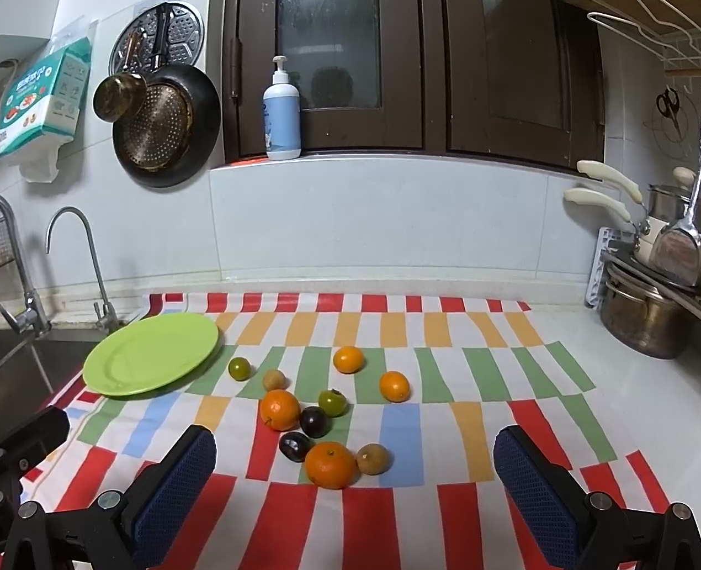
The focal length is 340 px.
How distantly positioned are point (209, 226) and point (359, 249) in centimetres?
27.0

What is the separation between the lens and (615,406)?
300 mm

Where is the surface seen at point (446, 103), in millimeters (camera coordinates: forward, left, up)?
(543, -171, 338)

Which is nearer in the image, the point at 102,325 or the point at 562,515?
the point at 562,515

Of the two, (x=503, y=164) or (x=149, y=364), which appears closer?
(x=149, y=364)

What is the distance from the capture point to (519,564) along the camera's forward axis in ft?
0.52

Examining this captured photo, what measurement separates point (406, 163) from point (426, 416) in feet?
1.26

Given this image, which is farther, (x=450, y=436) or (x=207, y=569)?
(x=450, y=436)

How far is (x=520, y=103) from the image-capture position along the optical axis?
0.53 metres

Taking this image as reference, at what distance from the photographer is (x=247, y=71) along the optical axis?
1.722 ft

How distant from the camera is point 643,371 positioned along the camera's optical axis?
0.36 m

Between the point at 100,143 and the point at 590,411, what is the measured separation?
907 mm

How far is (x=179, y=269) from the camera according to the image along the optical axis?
23.56 inches

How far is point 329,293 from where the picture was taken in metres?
0.59

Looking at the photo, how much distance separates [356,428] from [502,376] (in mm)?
197

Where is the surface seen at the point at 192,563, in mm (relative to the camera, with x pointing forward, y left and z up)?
(166, 119, -199)

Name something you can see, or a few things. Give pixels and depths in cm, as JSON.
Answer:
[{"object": "empty green plate", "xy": [151, 355], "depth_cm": 42.9}]

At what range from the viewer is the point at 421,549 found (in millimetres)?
186
